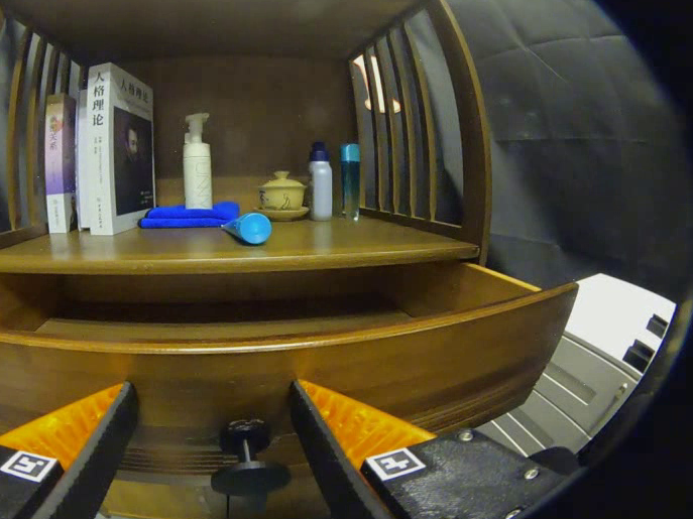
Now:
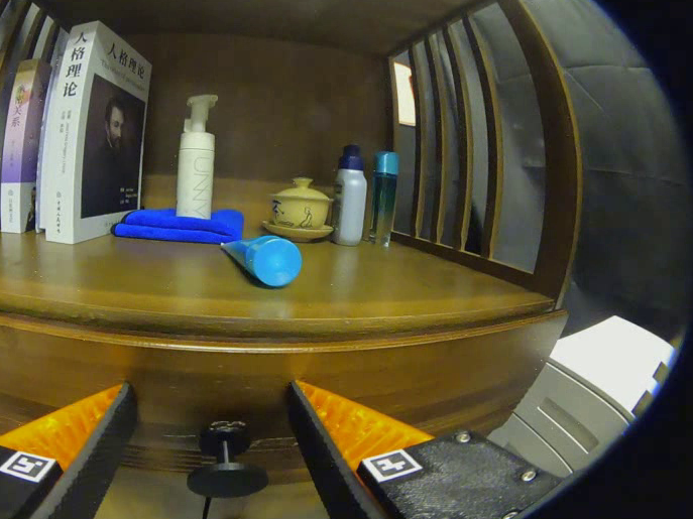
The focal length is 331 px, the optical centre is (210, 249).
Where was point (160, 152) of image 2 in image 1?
[168, 160]
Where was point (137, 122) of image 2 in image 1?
[147, 138]
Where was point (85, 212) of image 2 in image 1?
[119, 211]
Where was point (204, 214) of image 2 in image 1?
[207, 206]
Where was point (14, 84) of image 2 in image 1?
[47, 114]
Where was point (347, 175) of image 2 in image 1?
[316, 166]
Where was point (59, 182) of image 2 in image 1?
[97, 191]
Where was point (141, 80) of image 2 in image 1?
[146, 104]
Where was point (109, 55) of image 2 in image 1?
[122, 89]
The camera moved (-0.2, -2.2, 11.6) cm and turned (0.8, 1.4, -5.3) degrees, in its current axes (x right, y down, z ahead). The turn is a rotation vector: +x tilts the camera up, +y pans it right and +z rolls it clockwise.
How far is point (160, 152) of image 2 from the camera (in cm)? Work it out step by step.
Same point in image 1: (168, 160)
Lens distortion: too large to triangulate
Depth by eye ≈ 47.5 cm
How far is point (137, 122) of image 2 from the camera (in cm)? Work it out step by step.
Same point in image 1: (147, 138)
Lens distortion: too large to triangulate
Depth by eye ≈ 39.3 cm
